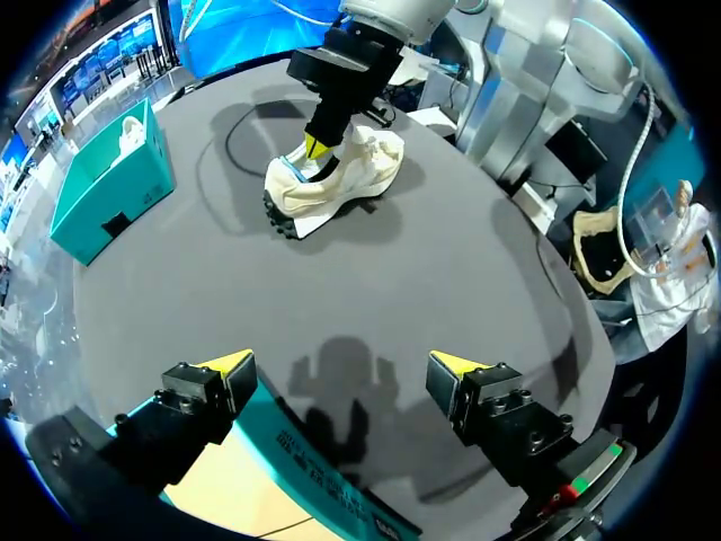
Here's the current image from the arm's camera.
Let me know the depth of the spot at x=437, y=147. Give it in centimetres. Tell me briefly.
The spot at x=437, y=147 sits about 49.5 cm away.
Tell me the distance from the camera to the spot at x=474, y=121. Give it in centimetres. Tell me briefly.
Around 65.8 cm.
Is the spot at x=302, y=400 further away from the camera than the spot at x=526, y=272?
No.
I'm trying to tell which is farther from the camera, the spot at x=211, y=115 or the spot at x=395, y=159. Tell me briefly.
The spot at x=211, y=115 is further away.
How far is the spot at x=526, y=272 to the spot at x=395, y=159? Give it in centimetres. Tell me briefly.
33.0 cm or so.
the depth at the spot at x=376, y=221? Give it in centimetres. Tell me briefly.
Estimated at 38.3 cm.
